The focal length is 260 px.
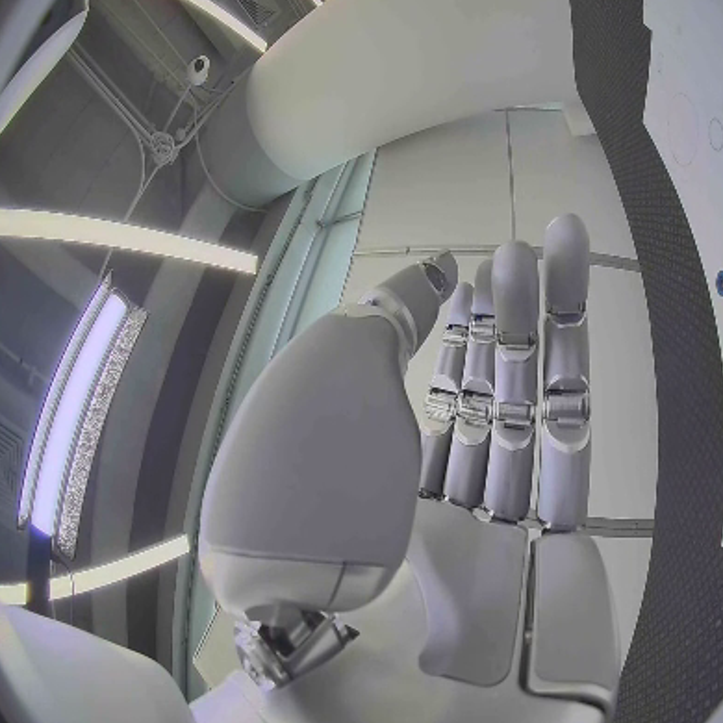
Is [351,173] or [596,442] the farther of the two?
[351,173]

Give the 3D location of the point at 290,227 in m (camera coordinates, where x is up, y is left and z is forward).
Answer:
(0.852, 0.588, 1.885)

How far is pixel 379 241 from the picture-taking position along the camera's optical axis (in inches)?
55.32

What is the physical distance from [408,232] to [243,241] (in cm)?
144.2

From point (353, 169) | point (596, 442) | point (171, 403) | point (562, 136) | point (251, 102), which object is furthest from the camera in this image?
point (353, 169)

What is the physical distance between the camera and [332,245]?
75.53 inches

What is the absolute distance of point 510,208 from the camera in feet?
3.360

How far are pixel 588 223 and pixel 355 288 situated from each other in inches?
49.15

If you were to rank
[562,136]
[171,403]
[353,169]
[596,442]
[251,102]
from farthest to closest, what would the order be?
[353,169], [171,403], [251,102], [562,136], [596,442]

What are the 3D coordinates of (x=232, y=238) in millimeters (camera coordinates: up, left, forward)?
(805, 1093, 1885)

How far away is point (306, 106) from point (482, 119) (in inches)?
44.87

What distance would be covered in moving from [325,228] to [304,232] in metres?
0.175

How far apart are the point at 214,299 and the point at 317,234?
0.970 meters

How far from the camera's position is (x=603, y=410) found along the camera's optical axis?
67.7 cm

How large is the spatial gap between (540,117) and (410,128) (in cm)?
91.3

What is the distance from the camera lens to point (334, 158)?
136.8 centimetres

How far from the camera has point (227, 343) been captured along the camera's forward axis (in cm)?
171.8

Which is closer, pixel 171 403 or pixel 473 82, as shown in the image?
pixel 473 82

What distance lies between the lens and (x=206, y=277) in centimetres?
183.4

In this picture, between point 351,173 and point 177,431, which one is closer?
point 177,431

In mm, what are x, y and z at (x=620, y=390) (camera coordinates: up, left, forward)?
(-102, -1008, 653)

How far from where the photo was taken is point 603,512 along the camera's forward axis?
22.98 inches

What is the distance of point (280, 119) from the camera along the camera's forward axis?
121.3 centimetres
